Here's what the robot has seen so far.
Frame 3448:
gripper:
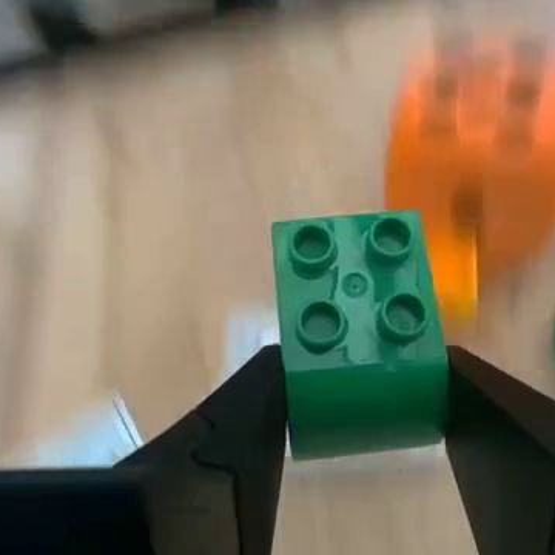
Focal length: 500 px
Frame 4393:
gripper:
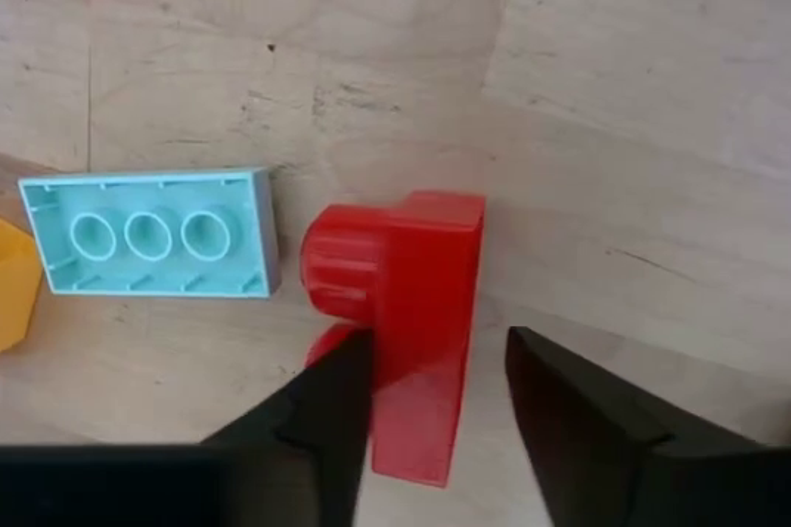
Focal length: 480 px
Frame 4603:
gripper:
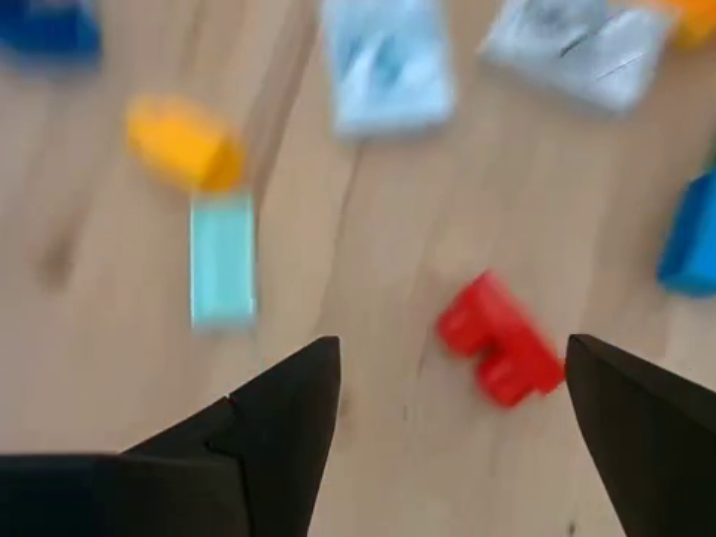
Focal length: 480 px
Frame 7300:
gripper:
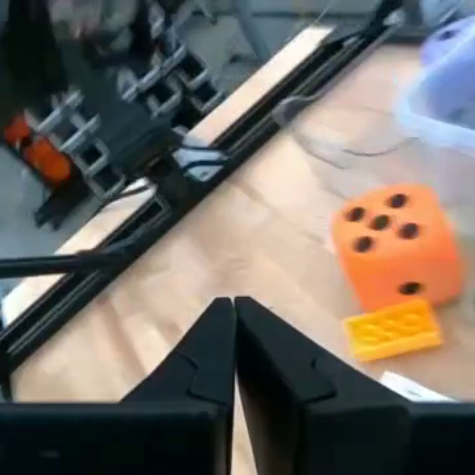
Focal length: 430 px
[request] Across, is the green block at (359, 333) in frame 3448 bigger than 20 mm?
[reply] Yes
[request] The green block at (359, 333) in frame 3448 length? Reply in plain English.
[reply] Estimated 49 mm.
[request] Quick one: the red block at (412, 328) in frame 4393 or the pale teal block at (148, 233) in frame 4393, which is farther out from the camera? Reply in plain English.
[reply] The pale teal block sits farther back.
